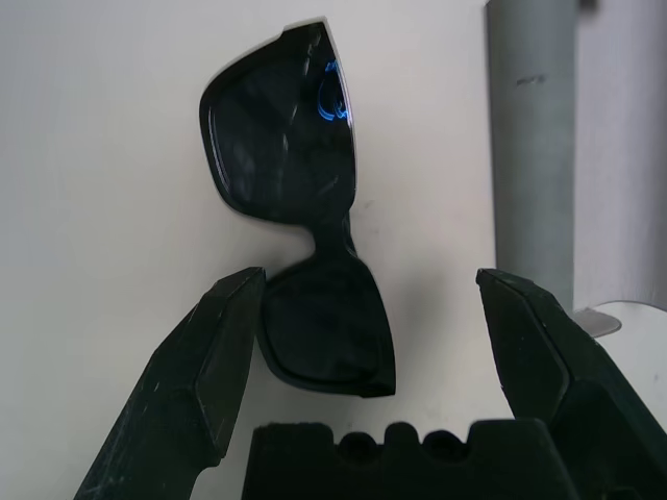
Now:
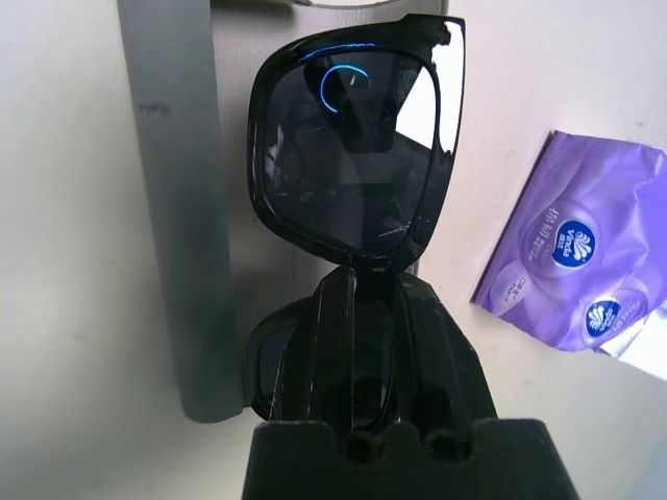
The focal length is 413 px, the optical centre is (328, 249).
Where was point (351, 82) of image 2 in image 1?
moved
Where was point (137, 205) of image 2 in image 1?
[489, 163]
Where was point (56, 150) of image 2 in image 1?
[448, 121]
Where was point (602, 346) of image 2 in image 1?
out of view
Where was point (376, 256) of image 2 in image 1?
moved
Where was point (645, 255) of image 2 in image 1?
out of view
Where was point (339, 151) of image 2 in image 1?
moved
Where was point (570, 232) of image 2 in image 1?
out of view
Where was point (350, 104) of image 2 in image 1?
moved
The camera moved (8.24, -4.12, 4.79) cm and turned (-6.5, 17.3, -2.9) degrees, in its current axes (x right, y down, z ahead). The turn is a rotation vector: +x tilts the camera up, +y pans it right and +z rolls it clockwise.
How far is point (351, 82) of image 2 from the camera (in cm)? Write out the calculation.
Match in image 1: it moved, so can't triangulate
Depth by eye ~ 10.3 cm
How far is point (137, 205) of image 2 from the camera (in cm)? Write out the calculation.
Match in image 1: (489, 163)
Lens distortion: small
Corrected for the turn = (489, 163) rotated by (6.5, -17.3, 2.9) degrees = (364, 125)
Disparity in x = 364 - 137 = 227 px
Pixels from centre = 364 - 328 = 36 px
Depth = (focal length * move right - pixels from centre * move ahead) / disparity = (413 * 8.24 - 36 * 4.79) / 227 = (3403.12 - 172.44) / 227 = 3230.68 / 227 = 14.2 cm
